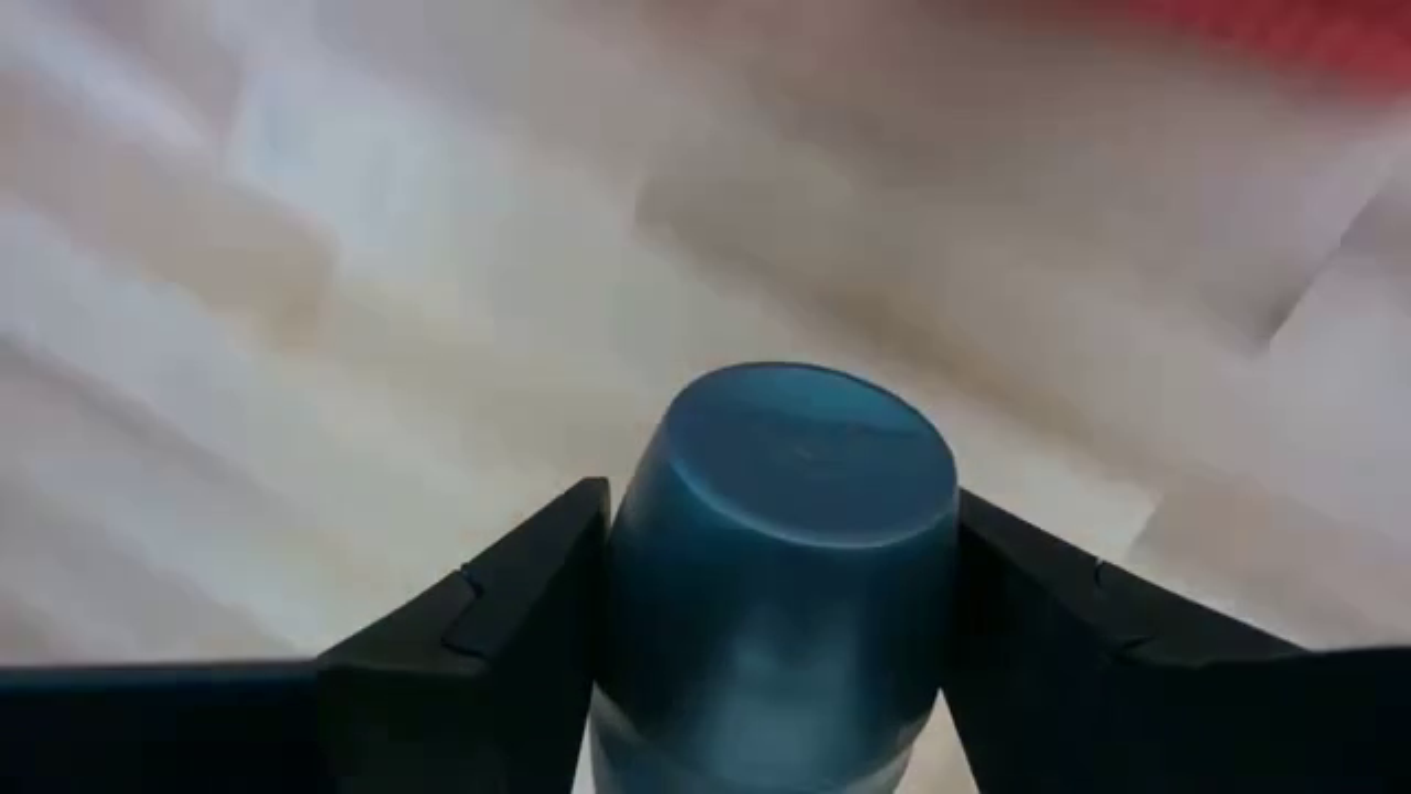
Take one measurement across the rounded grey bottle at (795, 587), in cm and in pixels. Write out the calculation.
True size ≈ 3.9 cm
Edges: (608, 570), (946, 602)
Size in pixels = √((946 - 608)² + (602 - 570)²) = 340 px
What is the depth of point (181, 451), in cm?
23.5
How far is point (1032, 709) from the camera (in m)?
0.072
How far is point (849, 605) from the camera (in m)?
0.072
